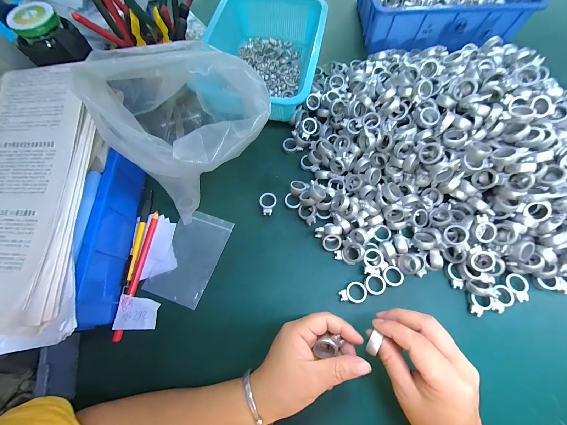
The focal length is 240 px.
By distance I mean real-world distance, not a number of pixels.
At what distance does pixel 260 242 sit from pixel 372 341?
0.601 feet

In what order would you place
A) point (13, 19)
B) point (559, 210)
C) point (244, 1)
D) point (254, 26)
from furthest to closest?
point (254, 26), point (244, 1), point (559, 210), point (13, 19)

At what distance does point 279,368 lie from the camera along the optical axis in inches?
8.84

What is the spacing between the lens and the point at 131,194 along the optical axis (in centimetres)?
35.2

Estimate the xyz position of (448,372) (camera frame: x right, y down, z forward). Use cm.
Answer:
(13.2, 12.8, 19.1)

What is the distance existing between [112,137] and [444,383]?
37.0cm

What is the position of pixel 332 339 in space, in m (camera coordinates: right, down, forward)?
(0.051, 0.131, 0.245)

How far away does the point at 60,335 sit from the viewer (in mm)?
217

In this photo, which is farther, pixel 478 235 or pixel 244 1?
pixel 244 1

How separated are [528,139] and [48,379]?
599 millimetres

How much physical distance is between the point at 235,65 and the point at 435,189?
0.298 meters

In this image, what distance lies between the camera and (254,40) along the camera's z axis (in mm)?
488

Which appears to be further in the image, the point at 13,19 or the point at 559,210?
the point at 559,210

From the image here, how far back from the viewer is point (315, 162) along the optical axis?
1.234 ft

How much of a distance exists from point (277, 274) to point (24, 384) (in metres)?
0.285

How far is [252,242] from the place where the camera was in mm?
346

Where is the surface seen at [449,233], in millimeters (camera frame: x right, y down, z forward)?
(224, 28, 320)

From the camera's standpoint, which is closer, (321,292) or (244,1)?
(321,292)

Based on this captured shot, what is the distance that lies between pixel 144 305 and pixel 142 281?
3.4cm

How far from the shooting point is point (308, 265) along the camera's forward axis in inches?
12.94

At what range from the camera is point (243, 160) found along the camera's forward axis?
392mm

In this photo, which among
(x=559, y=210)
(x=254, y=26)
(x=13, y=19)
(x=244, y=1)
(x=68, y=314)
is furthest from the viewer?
(x=254, y=26)

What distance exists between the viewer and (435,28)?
17.27 inches
